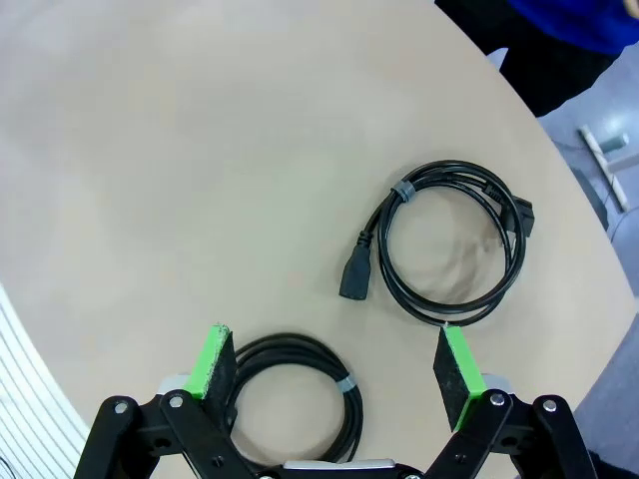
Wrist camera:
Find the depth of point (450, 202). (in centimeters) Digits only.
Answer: 34
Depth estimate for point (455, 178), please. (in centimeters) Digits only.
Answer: 33
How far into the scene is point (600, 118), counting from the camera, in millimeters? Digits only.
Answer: 1474
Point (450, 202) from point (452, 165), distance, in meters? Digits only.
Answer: 0.04
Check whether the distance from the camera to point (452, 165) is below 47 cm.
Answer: yes
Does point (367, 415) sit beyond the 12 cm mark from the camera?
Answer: yes
